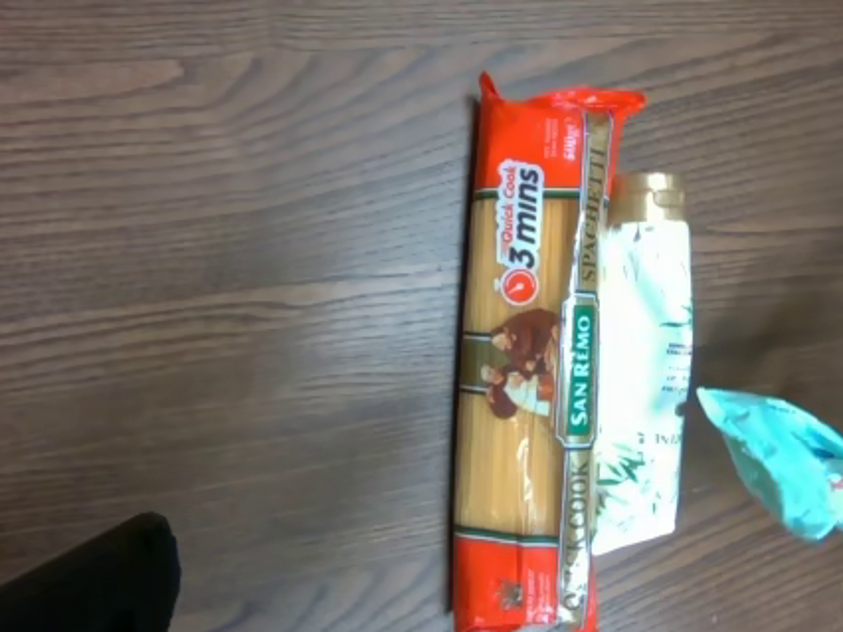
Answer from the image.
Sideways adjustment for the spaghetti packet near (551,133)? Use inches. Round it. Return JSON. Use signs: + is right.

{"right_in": 1}

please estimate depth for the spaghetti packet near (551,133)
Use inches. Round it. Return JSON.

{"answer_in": 13}

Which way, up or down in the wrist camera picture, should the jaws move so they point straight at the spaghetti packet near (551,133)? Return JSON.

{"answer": "up"}

